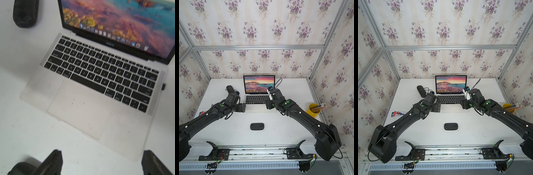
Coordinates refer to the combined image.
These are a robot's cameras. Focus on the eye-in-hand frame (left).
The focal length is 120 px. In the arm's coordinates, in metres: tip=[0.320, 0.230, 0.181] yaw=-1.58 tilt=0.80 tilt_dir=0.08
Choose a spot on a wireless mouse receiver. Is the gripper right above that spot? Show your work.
Wireless mouse receiver: pixel (164, 86)
Spot straight below the gripper: (107, 141)
Error right in the image ≈ 0.132 m
Error up in the image ≈ 0.111 m
Image right, in the arm's axes = (cos(yaw), sin(yaw)) = (cos(-1.58), sin(-1.58)) = (-0.009, -1.000)
Image up, in the arm's axes = (-sin(yaw), cos(yaw)) = (1.000, -0.009)
Move = error right × image right + error up × image up = 0.132 × (-0.009, -1.000) + 0.111 × (1.000, -0.009) = (0.110, -0.133) m
New position = tip + move = (0.320, 0.230) + (0.110, -0.133) = (0.430, 0.097) m
Distance to move = √(0.110² + (-0.133)²) = 0.173 m
Lined up (within 0.02 m)? 0.173 ≥ 0.02, so no
